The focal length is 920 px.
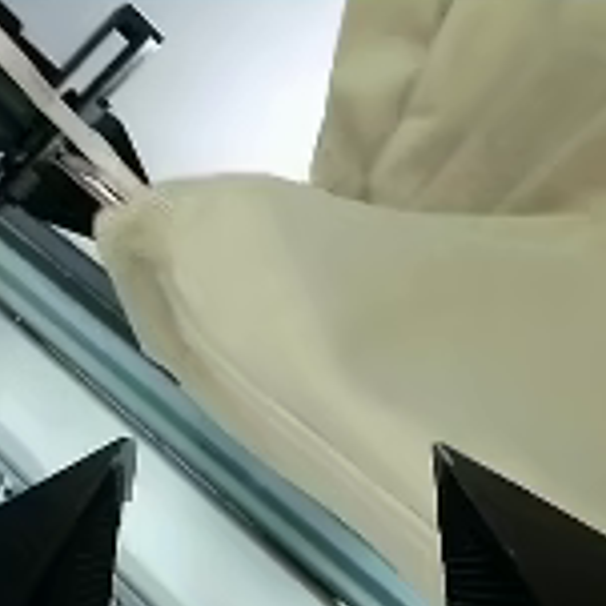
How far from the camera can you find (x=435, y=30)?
0.542 meters

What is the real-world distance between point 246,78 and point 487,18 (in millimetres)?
164

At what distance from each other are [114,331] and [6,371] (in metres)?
0.099

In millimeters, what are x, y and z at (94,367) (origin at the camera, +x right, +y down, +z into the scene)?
(-145, 45, 633)

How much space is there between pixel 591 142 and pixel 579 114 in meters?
0.021

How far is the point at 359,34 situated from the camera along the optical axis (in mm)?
556

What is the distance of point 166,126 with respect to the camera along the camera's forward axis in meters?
0.634

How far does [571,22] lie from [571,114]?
47mm

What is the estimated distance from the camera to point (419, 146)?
1.750 feet

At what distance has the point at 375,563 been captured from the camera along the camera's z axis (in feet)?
1.700

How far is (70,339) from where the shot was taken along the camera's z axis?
0.647 m

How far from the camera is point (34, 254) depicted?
67.5 centimetres

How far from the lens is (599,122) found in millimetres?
473

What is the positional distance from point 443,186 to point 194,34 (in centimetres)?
22.1

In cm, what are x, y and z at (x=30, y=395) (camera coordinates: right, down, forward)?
(-19.6, 6.6, 65.3)

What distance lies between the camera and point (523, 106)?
19.99 inches

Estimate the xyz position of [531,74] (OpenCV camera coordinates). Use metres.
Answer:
(0.122, -0.122, 0.506)

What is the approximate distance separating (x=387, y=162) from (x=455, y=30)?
8.0 cm
